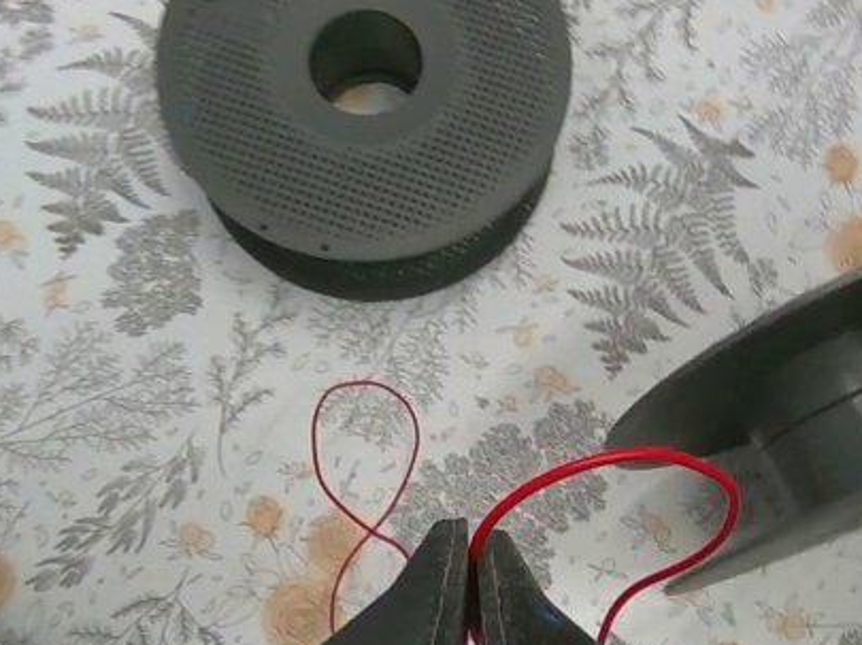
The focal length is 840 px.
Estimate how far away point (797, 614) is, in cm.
43.7
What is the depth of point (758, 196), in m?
0.468
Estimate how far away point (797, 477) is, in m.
0.329
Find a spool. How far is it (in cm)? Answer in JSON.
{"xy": [362, 79], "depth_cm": 45.3}
